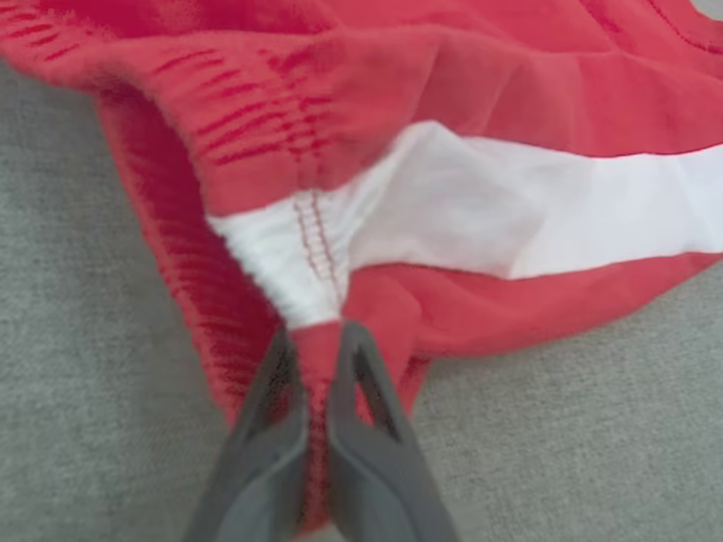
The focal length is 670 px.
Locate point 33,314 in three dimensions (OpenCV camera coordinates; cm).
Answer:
(-5.6, 0.7, 10.8)

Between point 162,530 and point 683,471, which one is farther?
point 683,471

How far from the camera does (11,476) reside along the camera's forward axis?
92mm

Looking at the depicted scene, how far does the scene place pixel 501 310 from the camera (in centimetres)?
16.5

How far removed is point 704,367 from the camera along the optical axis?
0.21 m

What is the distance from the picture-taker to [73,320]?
0.11 meters

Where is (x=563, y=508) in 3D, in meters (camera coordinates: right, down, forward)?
(0.047, 0.055, 0.154)

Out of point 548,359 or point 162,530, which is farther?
point 548,359

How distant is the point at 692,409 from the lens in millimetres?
198

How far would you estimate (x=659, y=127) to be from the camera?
0.750 ft

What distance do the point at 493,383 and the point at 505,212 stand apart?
0.139 ft

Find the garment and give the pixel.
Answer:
[323, 6]

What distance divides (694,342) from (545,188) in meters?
0.08

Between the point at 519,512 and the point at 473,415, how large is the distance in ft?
0.08

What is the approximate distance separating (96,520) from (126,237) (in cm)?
5.5

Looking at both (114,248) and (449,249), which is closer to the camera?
(114,248)

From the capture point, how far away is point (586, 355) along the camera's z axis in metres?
0.18

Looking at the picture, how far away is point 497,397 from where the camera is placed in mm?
161
